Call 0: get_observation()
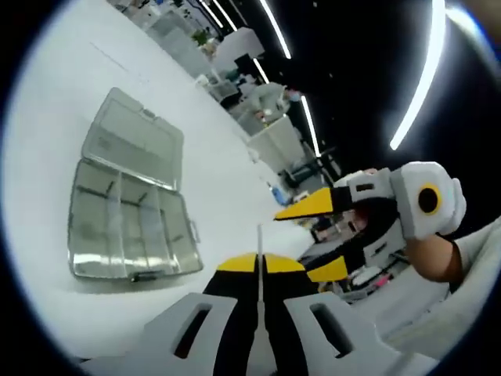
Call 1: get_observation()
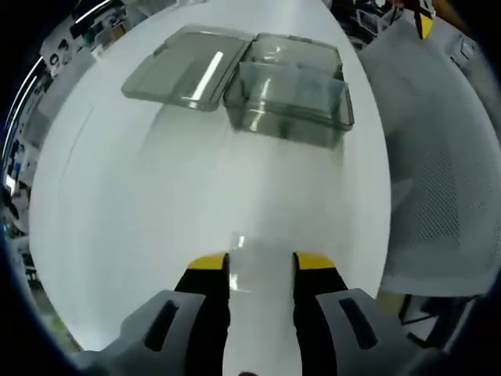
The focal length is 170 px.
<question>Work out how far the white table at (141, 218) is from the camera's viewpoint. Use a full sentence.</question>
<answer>The white table at (141, 218) lies at roughly 14.6 cm from the camera.</answer>
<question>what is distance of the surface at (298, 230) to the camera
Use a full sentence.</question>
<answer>From where the picture was taken, the surface at (298, 230) is about 14.4 cm away.</answer>
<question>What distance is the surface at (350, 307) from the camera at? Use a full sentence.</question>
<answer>The camera sees the surface at (350, 307) at a depth of 4.7 cm.</answer>
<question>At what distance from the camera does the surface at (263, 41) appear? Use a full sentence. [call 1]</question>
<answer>The camera's distance to the surface at (263, 41) comes out to 17.8 cm.</answer>
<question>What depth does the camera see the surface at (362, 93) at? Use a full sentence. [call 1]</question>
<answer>In camera coordinates, the surface at (362, 93) has a depth of 19.7 cm.</answer>
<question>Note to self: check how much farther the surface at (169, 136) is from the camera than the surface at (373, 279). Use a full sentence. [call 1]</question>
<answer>From the viewpoint, the surface at (169, 136) is farther than the surface at (373, 279) by approximately 4.9 cm.</answer>
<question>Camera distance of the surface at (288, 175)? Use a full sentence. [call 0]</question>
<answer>The surface at (288, 175) lies at roughly 211.3 cm from the camera.</answer>
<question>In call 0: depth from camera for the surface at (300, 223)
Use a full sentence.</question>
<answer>The surface at (300, 223) has a depth from the camera of 130.9 cm.</answer>
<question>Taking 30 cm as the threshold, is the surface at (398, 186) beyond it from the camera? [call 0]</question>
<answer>No</answer>
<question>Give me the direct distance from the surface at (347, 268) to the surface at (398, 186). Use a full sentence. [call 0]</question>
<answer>A string stretched from the surface at (347, 268) to the surface at (398, 186) would measure 9.5 cm.</answer>
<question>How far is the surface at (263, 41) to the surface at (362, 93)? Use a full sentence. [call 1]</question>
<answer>The real-world distance between the surface at (263, 41) and the surface at (362, 93) is approximately 17.0 cm.</answer>
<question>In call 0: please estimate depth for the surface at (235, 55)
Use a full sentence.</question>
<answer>The distance from the camera to the surface at (235, 55) is 346.7 cm.</answer>
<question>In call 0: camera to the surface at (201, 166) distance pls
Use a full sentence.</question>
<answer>The z-distance from the camera to the surface at (201, 166) is 43.7 cm.</answer>
